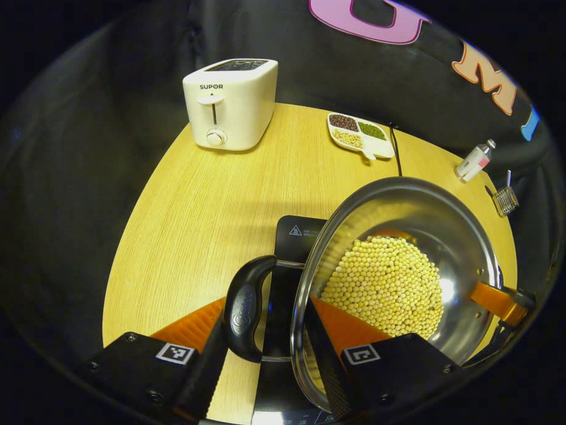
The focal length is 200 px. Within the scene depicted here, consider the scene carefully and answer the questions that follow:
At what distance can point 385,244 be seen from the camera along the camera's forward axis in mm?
200

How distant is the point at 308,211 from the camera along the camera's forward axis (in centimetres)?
28.0

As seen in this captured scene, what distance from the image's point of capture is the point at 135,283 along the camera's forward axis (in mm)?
184

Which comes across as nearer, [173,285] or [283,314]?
[283,314]

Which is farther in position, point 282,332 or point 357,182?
point 357,182

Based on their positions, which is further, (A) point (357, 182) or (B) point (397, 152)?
(B) point (397, 152)

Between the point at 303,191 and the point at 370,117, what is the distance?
1.223 ft

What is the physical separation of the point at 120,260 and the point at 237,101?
0.295 metres

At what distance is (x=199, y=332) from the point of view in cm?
8.1

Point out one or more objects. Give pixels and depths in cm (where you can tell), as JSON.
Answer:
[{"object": "white box-shaped toaster", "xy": [231, 104], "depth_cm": 22.7}, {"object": "pale wooden tabletop", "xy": [197, 202], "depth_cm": 25.9}, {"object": "black glass induction cooktop", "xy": [296, 239]}, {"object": "round stainless-steel pot", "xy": [418, 208], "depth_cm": 17.6}]

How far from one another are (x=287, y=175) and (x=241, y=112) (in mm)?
132

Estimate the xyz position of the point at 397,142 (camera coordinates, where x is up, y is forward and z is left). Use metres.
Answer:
(0.214, 0.434, -0.308)

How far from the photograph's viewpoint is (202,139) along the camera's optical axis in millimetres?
287

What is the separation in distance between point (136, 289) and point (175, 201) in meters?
0.152

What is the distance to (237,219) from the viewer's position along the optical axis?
0.838 feet

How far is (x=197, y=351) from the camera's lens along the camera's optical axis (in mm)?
62

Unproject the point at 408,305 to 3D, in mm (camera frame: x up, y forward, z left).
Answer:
(-112, 161, -140)

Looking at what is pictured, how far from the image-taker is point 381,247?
19.7 centimetres
